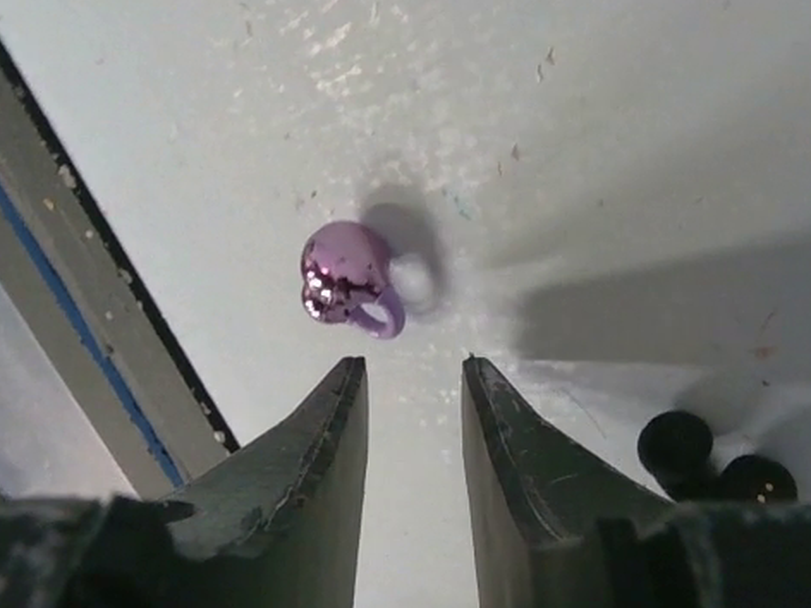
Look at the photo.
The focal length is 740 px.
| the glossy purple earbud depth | 0.151 m |
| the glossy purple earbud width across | 0.018 m |
